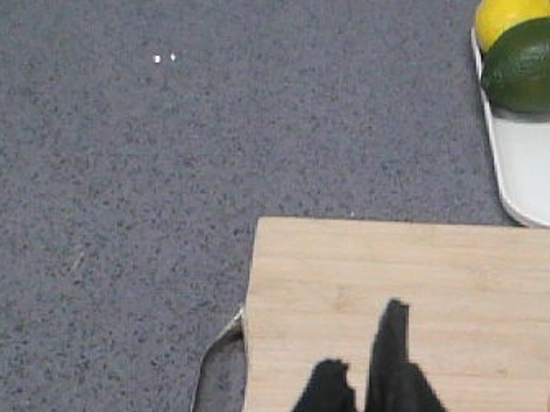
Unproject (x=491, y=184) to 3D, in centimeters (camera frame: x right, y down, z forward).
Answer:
(13.8, -1.4, 50.2)

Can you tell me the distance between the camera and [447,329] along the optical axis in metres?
0.388

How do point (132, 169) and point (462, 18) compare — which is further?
point (462, 18)

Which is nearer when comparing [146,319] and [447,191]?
[146,319]

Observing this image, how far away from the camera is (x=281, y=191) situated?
495mm

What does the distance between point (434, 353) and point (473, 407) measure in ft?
0.113

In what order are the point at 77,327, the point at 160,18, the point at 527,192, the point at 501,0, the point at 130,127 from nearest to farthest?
the point at 77,327, the point at 527,192, the point at 130,127, the point at 501,0, the point at 160,18

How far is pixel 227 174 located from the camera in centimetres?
50.6

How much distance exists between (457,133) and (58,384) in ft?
1.001

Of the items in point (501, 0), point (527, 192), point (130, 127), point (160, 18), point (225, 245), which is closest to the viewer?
point (225, 245)

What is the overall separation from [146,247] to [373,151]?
6.43 inches

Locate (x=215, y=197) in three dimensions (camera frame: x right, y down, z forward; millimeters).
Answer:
(-35, -5, 489)

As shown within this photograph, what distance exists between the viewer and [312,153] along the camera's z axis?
52.6 cm

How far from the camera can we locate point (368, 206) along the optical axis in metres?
0.485

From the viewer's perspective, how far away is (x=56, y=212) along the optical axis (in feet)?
1.568

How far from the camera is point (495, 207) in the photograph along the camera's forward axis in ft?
1.589

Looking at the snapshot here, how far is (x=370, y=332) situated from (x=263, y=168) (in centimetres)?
16.1

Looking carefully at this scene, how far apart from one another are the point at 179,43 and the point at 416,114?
193 mm

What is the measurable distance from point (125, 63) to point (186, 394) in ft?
1.003

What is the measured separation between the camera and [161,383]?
1.261ft

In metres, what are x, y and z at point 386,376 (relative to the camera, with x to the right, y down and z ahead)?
(0.016, 0.025, 0.116)

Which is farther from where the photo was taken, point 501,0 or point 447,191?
point 501,0

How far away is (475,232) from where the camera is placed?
444mm
